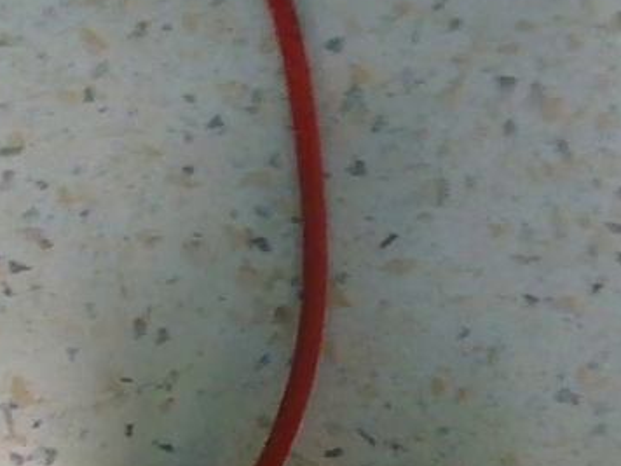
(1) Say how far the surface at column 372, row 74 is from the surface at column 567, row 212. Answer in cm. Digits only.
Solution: 3.0
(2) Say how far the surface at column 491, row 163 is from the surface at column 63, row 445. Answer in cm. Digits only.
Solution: 6.9
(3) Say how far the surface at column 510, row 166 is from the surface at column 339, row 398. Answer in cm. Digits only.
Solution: 3.7
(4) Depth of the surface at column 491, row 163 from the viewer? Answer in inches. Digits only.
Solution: 3.5
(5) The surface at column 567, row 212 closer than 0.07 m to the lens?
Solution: No.
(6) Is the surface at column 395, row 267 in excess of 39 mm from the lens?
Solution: Yes.
